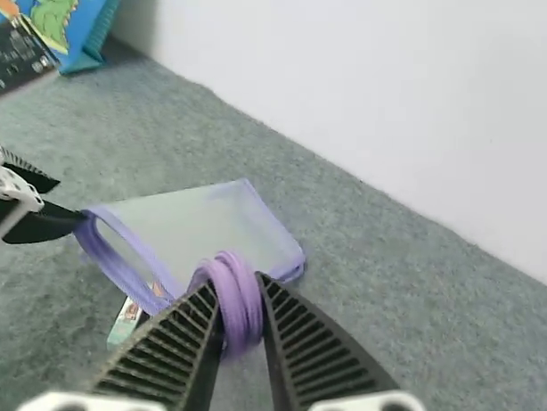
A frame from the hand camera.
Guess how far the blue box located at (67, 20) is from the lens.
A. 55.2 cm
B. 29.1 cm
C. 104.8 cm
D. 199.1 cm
A.
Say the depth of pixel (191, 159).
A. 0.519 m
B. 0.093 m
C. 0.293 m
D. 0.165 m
A.
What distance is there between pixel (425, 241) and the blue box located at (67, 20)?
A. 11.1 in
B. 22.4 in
B.
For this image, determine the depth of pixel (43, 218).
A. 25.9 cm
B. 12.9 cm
A.
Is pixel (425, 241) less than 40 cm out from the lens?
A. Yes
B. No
B.
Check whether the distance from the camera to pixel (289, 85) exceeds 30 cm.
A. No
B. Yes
B.
